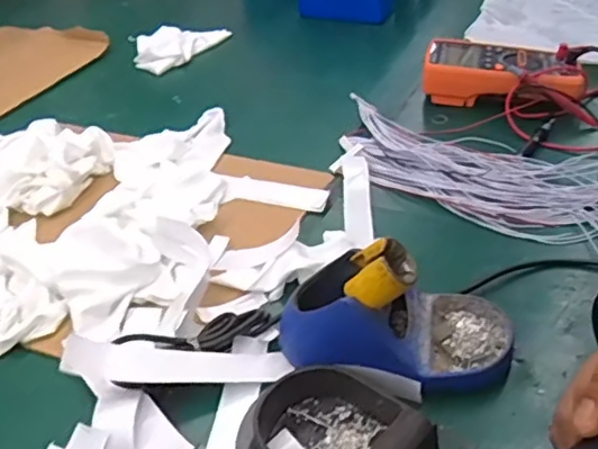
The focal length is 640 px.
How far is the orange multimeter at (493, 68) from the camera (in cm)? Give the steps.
Opposite edges: (422, 69), (586, 85)
Real size ≈ 19.9 cm
Apparent size = sqrt((586 - 422)^2 + (85 - 69)^2) = 165 px
Depth = focal length * real size / apparent size = 640 * 19.9 / 165 = 77.2 cm
